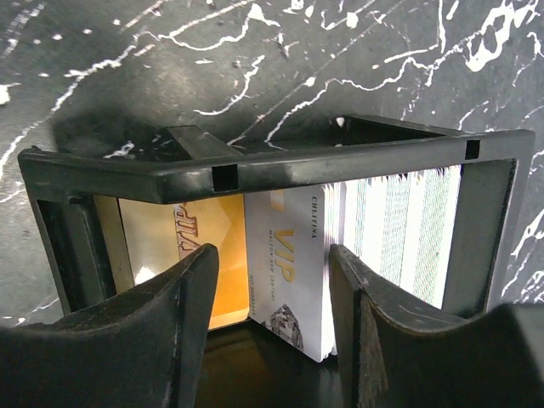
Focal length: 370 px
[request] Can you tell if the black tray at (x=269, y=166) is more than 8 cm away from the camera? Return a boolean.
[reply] true
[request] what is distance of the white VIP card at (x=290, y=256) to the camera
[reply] around 16.2 cm
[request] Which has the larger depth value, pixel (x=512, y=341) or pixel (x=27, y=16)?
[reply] pixel (x=27, y=16)
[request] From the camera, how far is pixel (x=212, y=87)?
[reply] around 16.5 cm
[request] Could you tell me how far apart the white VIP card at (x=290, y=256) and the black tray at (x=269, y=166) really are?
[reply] around 6.2 cm
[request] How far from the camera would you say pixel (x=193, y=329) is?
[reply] around 11.1 cm
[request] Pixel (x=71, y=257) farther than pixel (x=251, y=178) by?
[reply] around 3.1 cm
